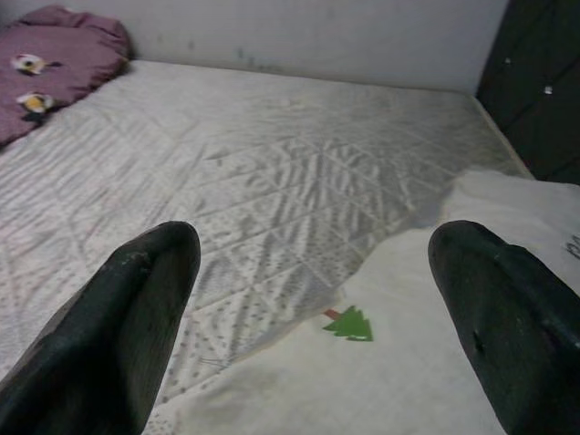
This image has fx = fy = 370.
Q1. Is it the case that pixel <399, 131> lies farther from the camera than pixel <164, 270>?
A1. Yep

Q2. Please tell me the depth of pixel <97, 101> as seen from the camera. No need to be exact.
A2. 1062mm

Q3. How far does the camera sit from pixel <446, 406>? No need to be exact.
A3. 291mm

